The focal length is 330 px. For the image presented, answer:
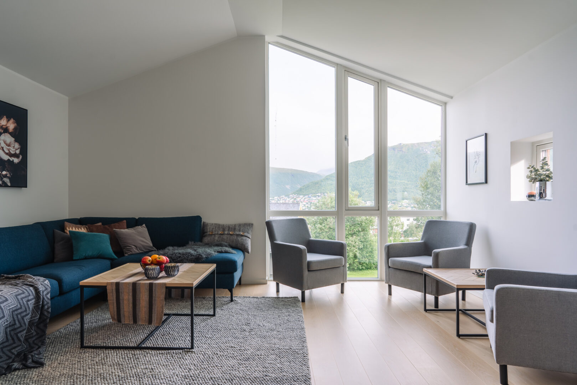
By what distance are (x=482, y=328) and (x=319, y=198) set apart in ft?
7.87

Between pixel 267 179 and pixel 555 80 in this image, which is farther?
pixel 267 179

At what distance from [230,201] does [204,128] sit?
1055 millimetres

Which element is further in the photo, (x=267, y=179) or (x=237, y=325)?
(x=267, y=179)

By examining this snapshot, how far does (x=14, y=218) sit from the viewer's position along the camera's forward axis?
3484 mm

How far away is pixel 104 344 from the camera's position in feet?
8.12

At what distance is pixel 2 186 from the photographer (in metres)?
3.30

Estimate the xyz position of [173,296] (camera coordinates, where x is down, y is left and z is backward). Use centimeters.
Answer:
(115, 126, -358)

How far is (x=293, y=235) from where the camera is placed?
413 cm

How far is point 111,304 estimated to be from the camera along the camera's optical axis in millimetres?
2393

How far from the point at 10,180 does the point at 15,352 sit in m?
2.06

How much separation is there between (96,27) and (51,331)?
9.41 ft

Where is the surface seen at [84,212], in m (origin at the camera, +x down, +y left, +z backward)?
(0.28, 2.74, -4.39)

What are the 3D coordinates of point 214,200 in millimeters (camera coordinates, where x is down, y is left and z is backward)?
(102, 990, -4352)

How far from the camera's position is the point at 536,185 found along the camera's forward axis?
121 inches

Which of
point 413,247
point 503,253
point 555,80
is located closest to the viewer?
point 555,80

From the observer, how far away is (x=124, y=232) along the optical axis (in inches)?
149

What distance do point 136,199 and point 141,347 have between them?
2436mm

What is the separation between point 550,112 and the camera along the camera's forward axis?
2770 mm

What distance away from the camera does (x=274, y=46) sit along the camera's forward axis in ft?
15.0

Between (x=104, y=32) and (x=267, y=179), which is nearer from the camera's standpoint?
(x=104, y=32)

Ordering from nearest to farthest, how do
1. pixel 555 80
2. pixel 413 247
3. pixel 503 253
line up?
1. pixel 555 80
2. pixel 503 253
3. pixel 413 247

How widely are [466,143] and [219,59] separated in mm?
3385
